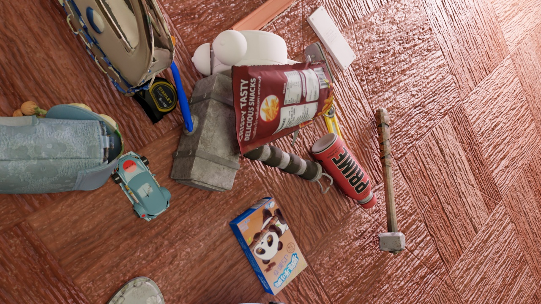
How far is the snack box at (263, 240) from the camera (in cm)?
69.2
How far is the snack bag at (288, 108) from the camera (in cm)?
61.4
